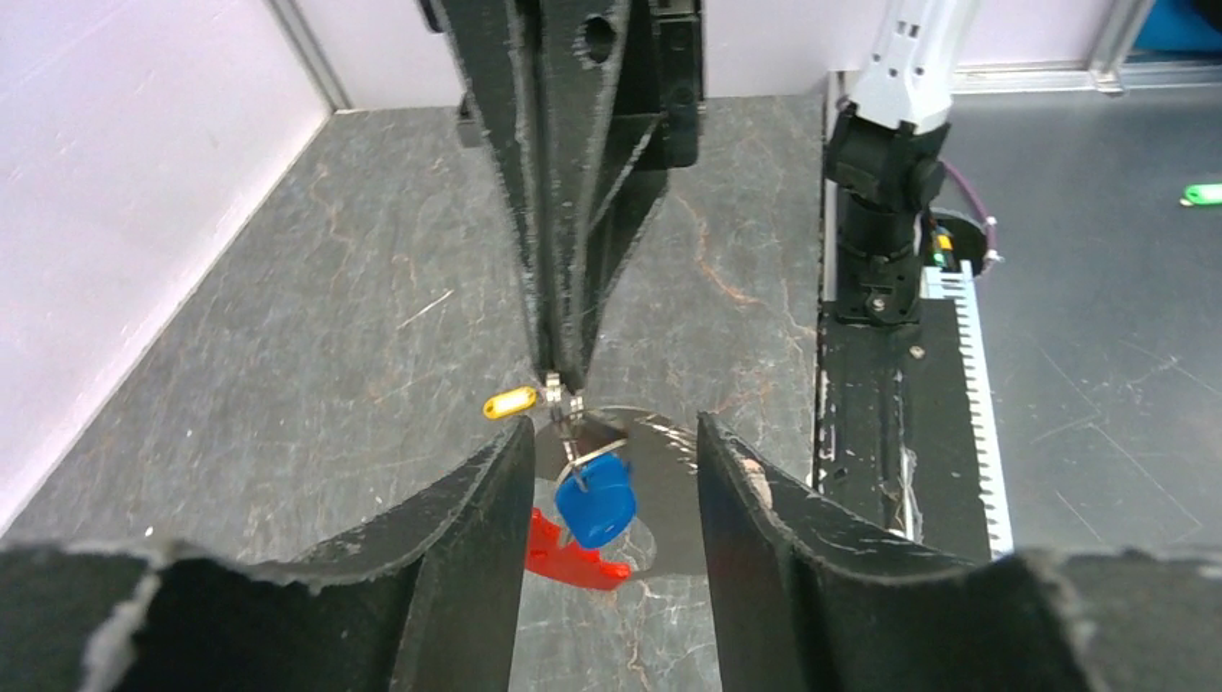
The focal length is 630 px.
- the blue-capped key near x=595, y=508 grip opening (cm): 2.1
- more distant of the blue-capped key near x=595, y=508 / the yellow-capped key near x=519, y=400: yellow-capped key
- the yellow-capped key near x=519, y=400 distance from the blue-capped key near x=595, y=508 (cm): 38.0
